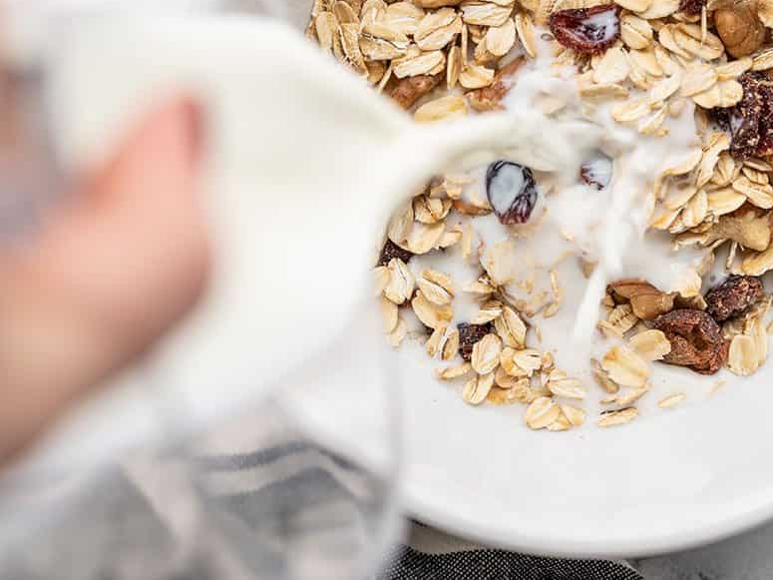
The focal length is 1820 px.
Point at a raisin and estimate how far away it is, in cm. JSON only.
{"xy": [758, 117], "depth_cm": 35.8}
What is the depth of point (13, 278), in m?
0.228
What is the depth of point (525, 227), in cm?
36.2
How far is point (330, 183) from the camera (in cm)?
26.8
